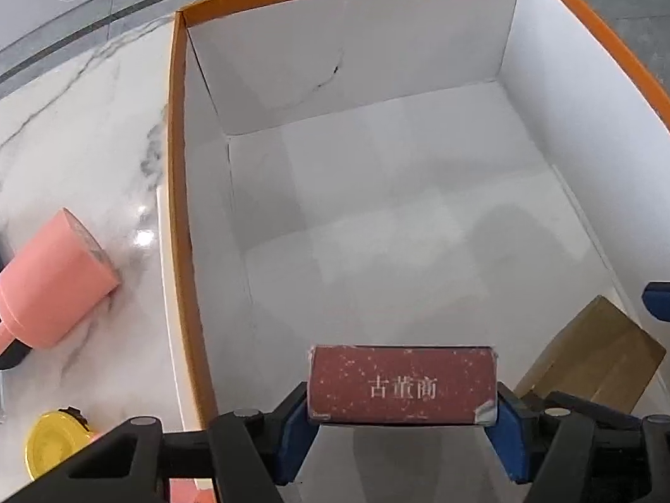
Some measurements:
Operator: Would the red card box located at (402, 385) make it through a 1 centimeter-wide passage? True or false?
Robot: false
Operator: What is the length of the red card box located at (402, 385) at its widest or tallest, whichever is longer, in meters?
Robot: about 0.051 meters
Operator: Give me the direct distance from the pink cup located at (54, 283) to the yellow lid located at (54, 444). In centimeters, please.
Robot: about 8.9 centimeters
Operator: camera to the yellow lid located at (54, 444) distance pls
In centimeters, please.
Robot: about 19.2 centimeters
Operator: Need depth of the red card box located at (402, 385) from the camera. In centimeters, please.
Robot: about 12.2 centimeters
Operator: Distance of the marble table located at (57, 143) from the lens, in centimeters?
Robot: about 30.6 centimeters
